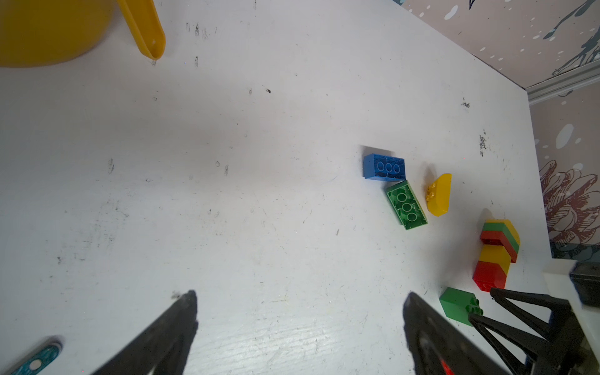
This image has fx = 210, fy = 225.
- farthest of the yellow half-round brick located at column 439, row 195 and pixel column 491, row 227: pixel column 491, row 227
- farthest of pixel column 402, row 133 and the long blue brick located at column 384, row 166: pixel column 402, row 133
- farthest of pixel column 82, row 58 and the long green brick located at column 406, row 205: long green brick located at column 406, row 205
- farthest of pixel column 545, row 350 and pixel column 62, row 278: pixel column 545, row 350
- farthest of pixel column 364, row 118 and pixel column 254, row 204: pixel column 364, row 118
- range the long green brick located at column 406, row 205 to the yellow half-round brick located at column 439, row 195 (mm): 70
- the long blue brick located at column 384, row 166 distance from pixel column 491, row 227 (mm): 301
